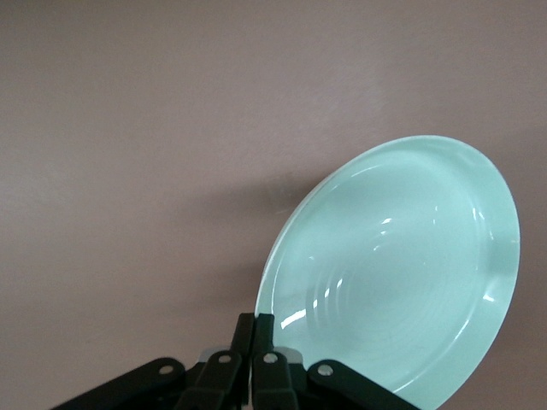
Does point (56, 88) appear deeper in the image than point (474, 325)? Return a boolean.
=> true
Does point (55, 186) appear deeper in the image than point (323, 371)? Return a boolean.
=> true
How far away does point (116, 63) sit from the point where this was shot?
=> about 28.3 centimetres
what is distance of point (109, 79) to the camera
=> about 28.6 centimetres
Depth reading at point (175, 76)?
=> about 27.8 centimetres
